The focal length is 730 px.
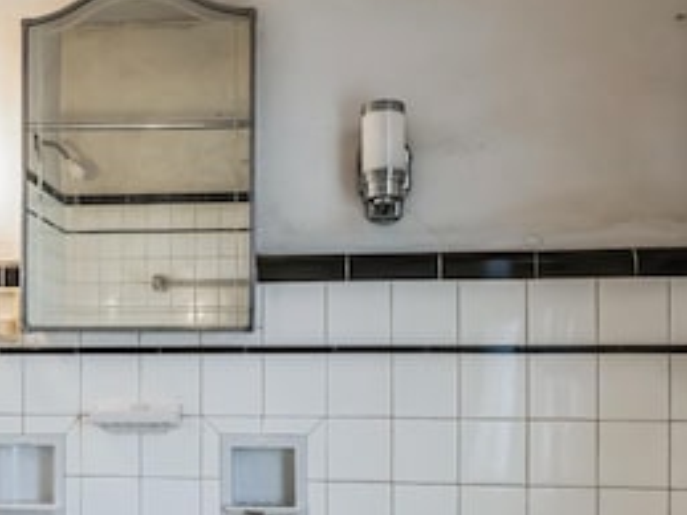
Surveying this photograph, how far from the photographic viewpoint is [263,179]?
1.39 m

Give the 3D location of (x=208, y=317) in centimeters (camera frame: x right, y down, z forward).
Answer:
(-26, 11, 133)

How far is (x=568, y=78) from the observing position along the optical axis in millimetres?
1430

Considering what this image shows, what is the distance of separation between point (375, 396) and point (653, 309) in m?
0.50

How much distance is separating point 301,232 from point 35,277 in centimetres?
51

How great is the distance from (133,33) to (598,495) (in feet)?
3.93

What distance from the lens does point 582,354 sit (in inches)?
53.6

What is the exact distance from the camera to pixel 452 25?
1.44m

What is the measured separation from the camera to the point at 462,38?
1.43 meters

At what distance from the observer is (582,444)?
134cm

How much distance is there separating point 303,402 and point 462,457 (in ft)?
0.98

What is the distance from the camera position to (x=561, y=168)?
1.41 meters

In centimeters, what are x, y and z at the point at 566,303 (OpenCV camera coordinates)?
(38, 9, 137)

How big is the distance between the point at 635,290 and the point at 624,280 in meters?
0.03

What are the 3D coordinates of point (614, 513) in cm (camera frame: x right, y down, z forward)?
(46, 46, 133)

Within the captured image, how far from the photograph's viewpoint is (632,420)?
1.35m

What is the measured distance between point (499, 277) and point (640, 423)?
1.15ft

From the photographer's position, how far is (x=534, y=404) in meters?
1.34
